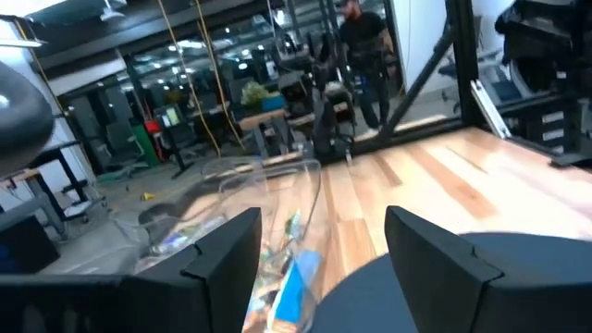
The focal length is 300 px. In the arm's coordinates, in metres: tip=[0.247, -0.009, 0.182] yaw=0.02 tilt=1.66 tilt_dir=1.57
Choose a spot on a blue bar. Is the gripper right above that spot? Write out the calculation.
Blue bar: at (296, 277)
Where the gripper would land: below the picture
Gap right in the picture ≈ -0.056 m
Gap up in the picture ≈ 0.207 m
Picture right, in the arm's axes = (cos(yaw), sin(yaw)) = (cos(0.02), sin(0.02)) = (1.000, 0.020)
Picture up, in the arm's axes = (-sin(yaw), cos(yaw)) = (-0.020, 1.000)
Move = gap right · picture right + gap up · picture up = -0.056 · (1.000, 0.020) + 0.207 · (-0.020, 1.000) = (-0.060, 0.206) m
Target = tip + move = (0.247, -0.009) + (-0.060, 0.206) = (0.187, 0.197) m
Distance to move = √((-0.060)² + 0.206²) = 0.215 m
Lined up (within 0.02 m)? 0.215 ≥ 0.02, so no
